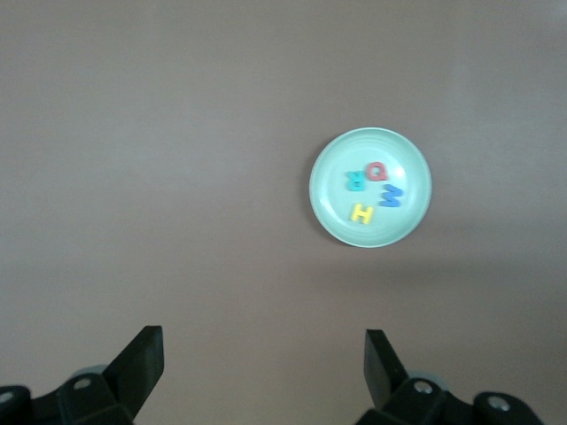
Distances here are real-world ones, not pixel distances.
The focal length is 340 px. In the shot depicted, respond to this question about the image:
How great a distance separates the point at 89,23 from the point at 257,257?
490 millimetres

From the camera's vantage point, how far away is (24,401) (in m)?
0.097

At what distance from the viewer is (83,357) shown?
0.632 meters

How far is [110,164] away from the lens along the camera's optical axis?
59.9cm

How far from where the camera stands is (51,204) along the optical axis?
0.606m

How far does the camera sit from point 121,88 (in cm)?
58.6

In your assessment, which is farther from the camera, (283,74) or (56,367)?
(56,367)

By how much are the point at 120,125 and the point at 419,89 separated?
1.696 feet

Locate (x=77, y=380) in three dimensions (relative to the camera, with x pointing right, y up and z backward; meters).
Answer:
(-0.064, -0.050, -0.104)

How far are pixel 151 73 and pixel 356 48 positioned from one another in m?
0.350

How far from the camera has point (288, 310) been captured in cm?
62.0

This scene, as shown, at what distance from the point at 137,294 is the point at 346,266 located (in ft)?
1.250

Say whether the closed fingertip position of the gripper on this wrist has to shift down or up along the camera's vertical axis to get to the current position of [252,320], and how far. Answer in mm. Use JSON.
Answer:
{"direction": "down", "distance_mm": 128}

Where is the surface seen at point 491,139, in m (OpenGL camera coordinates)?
(0.353, 0.133, -0.588)

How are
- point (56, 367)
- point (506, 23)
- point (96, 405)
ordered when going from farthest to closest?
1. point (56, 367)
2. point (506, 23)
3. point (96, 405)

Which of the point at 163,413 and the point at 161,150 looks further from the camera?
the point at 163,413

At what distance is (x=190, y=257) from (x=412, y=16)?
0.560 meters

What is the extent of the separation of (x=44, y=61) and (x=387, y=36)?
0.586m

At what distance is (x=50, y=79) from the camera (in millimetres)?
586

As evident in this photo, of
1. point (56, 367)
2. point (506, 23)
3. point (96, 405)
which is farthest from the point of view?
point (56, 367)

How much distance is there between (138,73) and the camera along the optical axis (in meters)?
0.583

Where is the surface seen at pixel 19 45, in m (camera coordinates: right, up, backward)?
(-0.454, 0.291, -0.582)

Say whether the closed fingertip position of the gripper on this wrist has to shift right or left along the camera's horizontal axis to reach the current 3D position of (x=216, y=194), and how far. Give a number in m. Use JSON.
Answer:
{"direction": "left", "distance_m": 0.112}

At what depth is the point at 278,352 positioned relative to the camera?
2.059ft

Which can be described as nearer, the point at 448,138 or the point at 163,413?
the point at 448,138

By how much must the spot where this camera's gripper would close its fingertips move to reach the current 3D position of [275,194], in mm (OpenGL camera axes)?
(-8, 100, -436)

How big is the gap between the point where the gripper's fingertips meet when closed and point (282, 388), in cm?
53.5
